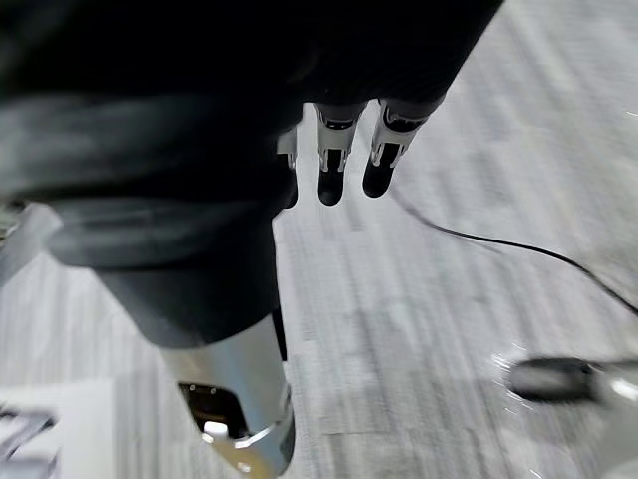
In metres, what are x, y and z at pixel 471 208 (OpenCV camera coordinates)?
(0.318, -0.089, 0.581)

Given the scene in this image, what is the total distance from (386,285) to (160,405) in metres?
0.805

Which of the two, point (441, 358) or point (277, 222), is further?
point (277, 222)

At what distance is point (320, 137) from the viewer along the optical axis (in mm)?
140

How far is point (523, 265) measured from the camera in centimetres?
51.1

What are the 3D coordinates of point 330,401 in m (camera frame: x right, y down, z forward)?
(0.045, 0.305, 0.615)

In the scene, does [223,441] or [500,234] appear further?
[500,234]

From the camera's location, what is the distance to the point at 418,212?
23.87 inches

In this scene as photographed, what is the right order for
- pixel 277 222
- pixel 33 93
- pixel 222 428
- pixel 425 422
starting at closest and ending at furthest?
pixel 33 93, pixel 222 428, pixel 425 422, pixel 277 222

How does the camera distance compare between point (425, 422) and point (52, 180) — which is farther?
point (425, 422)

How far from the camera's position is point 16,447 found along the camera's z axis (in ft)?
2.505

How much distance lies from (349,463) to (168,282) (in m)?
0.674

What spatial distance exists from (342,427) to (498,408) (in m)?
0.284

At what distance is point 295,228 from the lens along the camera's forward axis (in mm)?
732

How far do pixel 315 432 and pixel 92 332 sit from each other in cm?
103.3

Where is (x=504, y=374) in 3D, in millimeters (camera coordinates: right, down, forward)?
(329, 202, 495)

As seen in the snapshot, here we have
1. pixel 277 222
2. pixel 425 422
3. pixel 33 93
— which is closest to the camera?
pixel 33 93

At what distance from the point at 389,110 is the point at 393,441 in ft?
1.999

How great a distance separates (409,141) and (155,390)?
1.103 meters

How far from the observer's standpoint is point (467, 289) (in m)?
0.539

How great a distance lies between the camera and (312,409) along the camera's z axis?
2.075ft

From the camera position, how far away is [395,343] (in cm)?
57.3

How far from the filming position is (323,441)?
611mm
